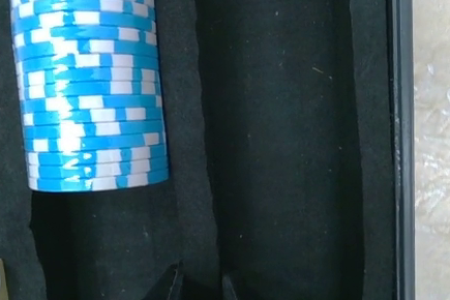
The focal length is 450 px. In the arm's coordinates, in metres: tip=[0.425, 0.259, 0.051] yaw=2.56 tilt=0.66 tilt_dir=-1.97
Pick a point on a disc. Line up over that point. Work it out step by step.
Disc: at (139, 179)
Spot straight below the gripper: (202, 269)
Gap right in the image ≈ -0.014 m
Gap up in the image ≈ 0.033 m
Image right, in the arm's axes = (cos(yaw), sin(yaw)) = (cos(2.56), sin(2.56)) = (-0.836, 0.549)
Image up, in the arm's axes = (-sin(yaw), cos(yaw)) = (-0.549, -0.836)
Move = gap right × image right + gap up × image up = -0.014 × (-0.836, 0.549) + 0.033 × (-0.549, -0.836) = (-0.006, -0.035) m
Goal = tip + move = (0.425, 0.259) + (-0.006, -0.035) = (0.419, 0.224) m
Length of the move = √((-0.006)² + (-0.035)²) = 0.036 m
Lined up already (within 0.02 m)? 0.036 ≥ 0.02, so no
